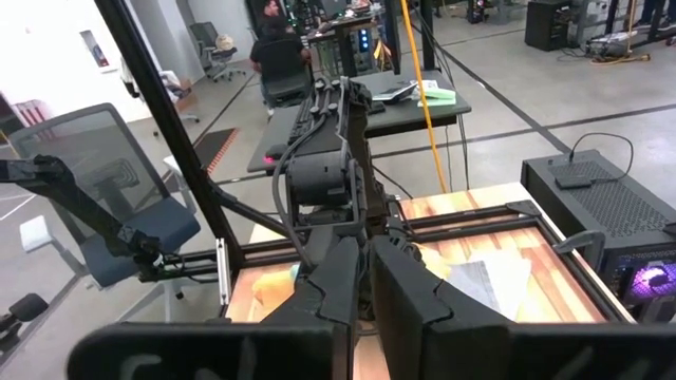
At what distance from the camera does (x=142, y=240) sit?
84.5cm

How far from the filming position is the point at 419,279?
76mm

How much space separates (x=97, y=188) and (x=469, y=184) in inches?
91.56

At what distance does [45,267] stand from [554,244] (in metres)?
3.321

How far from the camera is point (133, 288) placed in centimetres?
218.9

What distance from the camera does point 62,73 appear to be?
4.629m

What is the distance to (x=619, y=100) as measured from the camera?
10.241 ft

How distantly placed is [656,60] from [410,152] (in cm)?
310.2

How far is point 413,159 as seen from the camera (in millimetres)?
2964

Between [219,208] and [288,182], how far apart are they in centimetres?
45.8

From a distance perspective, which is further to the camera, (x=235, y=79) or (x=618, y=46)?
(x=235, y=79)

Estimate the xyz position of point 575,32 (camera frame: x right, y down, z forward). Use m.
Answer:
(3.287, -2.201, 4.615)

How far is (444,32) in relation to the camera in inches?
248.63

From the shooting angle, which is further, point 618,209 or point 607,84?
point 607,84

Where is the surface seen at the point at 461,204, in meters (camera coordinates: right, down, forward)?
(0.339, 0.031, 0.917)

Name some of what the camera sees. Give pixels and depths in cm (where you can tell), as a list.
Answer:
- person [278,48]
- grey office chair [116,201]: 173.5 cm

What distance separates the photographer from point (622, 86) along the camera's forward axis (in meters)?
3.383

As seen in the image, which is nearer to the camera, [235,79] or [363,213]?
[363,213]
